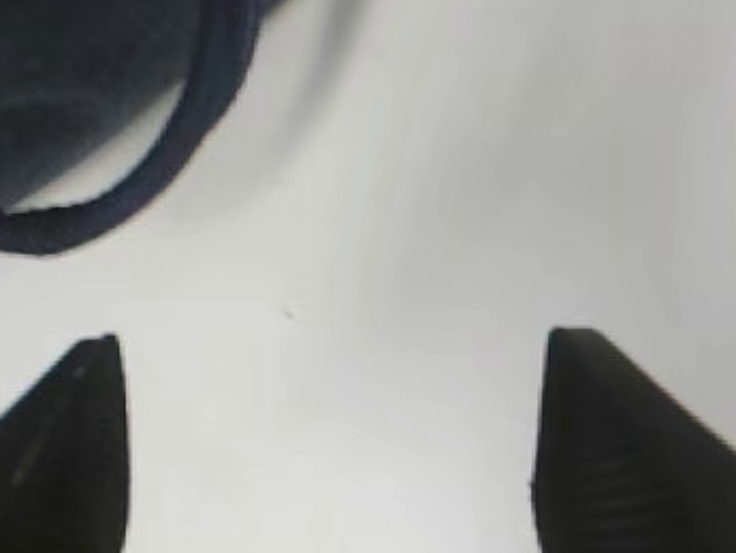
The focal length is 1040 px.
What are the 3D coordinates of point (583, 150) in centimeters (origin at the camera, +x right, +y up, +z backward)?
(7.4, 4.3, -36.0)

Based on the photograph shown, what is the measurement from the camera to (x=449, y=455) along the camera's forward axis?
349 millimetres

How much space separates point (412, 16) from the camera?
0.371m

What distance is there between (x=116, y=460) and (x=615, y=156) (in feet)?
0.904

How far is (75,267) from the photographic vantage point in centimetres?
36.4

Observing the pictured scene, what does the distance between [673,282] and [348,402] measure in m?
0.115

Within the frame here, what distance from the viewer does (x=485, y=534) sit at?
345mm

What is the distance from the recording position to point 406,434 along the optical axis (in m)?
0.350

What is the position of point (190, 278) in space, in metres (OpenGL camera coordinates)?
(-0.061, -0.001, -0.361)

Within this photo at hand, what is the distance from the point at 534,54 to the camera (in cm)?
36.6

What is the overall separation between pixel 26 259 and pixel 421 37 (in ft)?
0.525

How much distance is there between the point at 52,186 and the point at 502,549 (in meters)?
0.195

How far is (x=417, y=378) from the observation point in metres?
0.353

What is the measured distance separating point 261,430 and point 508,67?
0.152m

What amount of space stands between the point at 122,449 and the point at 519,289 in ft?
0.818

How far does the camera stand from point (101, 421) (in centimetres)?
10.7

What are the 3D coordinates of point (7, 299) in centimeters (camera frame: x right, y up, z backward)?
(-12.5, -0.8, -36.4)

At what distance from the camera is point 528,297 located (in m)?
0.354
